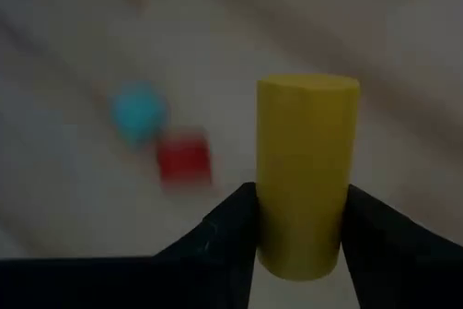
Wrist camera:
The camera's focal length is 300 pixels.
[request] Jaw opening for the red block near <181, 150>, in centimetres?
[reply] Maybe 3.6 centimetres.
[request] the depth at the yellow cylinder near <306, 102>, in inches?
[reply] About 2.9 inches.
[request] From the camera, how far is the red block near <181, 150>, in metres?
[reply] Maybe 0.210 metres.
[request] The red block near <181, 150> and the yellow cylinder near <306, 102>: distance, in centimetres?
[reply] Approximately 15.5 centimetres.
